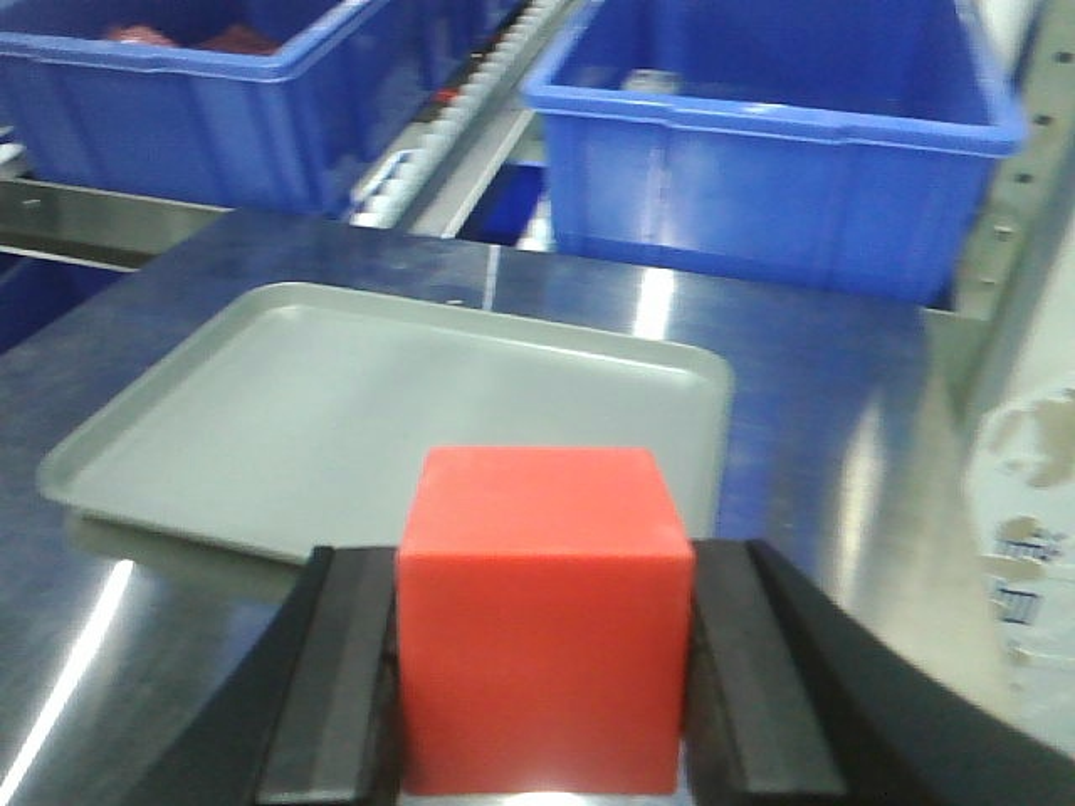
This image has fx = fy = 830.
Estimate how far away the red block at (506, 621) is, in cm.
9.1
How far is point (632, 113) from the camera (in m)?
0.600
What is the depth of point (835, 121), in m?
0.564
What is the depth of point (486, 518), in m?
0.095
